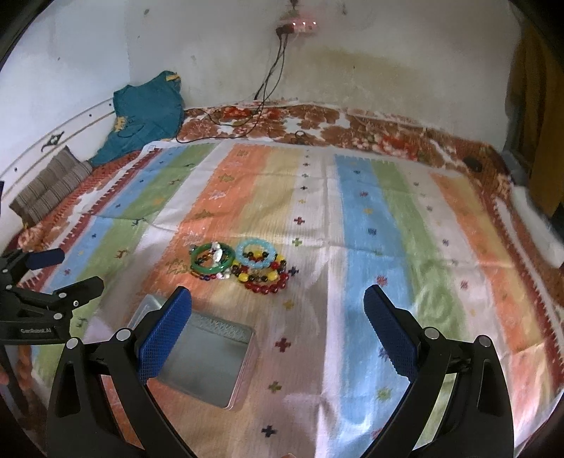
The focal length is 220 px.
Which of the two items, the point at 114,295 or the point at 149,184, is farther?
the point at 149,184

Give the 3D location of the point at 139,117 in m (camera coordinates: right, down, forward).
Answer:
(-0.630, -0.502, 0.714)

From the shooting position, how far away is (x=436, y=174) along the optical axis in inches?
22.67

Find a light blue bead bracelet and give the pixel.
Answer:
(256, 253)

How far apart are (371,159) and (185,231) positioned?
562 millimetres

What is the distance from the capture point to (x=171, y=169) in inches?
21.63

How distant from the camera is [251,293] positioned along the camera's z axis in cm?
29.7

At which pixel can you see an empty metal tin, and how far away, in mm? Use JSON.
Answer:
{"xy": [208, 366], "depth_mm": 212}

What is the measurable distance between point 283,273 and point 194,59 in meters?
1.075

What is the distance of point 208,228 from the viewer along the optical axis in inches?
15.17

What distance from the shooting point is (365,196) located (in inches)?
18.31

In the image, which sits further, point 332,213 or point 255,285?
point 332,213

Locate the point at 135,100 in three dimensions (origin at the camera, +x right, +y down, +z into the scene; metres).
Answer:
(-0.728, -0.648, 0.755)

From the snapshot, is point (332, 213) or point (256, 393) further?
point (332, 213)

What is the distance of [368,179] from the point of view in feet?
1.727

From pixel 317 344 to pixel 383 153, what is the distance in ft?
2.175

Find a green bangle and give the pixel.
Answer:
(212, 261)

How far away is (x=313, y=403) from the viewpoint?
17.5cm

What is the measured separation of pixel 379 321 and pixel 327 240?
27.5 centimetres

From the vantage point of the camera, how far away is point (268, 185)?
48.6 cm
